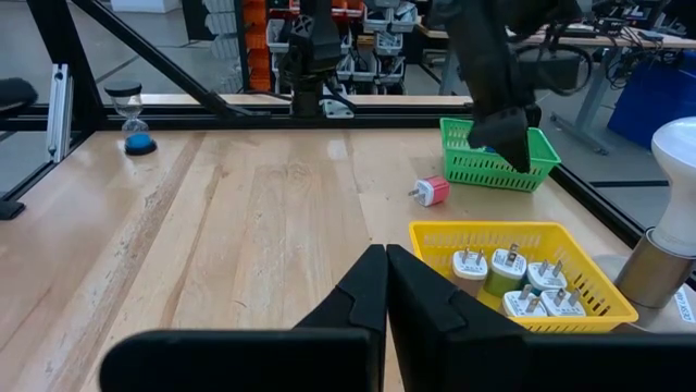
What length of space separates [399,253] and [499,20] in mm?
347

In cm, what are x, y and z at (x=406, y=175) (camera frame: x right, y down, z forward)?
(8.1, -3.4, 51.6)

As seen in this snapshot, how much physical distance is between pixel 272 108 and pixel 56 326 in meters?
0.470

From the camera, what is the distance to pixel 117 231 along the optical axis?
1.268 feet

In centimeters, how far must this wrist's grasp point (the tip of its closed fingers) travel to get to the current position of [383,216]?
32.5

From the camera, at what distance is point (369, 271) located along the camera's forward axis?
0.084 m

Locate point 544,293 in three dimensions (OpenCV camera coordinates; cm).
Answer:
(16.1, 7.8, 29.2)

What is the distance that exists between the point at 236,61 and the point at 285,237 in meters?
2.512

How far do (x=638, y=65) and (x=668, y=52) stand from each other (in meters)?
0.253

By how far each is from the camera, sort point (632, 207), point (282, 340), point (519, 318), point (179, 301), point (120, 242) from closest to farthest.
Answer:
point (282, 340) < point (519, 318) < point (179, 301) < point (120, 242) < point (632, 207)

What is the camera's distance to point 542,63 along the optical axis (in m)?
0.367

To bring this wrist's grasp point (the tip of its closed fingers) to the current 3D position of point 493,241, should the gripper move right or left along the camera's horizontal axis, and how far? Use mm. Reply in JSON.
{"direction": "right", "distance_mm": 128}

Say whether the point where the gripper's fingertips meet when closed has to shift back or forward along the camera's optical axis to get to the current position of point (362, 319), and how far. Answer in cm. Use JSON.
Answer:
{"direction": "back", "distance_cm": 4.7}

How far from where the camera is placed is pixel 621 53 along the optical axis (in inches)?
95.72

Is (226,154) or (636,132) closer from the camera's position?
(226,154)

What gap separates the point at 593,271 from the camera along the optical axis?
29.1cm

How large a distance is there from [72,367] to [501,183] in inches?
19.84

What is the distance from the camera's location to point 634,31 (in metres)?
2.286

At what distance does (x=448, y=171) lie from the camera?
0.502m

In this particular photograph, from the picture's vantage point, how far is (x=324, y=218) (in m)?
0.423

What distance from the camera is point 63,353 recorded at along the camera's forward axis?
0.269 meters

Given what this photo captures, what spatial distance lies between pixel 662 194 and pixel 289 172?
2611 mm

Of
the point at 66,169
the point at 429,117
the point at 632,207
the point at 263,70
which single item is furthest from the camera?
the point at 263,70

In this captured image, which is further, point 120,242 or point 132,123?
point 132,123

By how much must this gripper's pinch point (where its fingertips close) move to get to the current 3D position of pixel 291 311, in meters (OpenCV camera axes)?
(-0.062, 0.081, 0.203)

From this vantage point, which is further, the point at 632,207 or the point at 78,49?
the point at 632,207

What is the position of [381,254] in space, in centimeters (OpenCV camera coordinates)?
(0.8, 1.5, 9.7)
